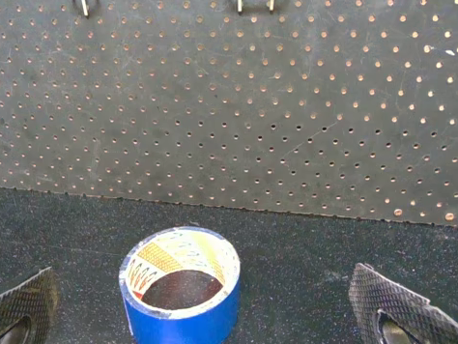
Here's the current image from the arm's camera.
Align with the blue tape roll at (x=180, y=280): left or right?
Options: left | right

left

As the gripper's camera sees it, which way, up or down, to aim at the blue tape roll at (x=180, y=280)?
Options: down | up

down

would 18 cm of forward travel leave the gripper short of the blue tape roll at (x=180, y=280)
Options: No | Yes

No

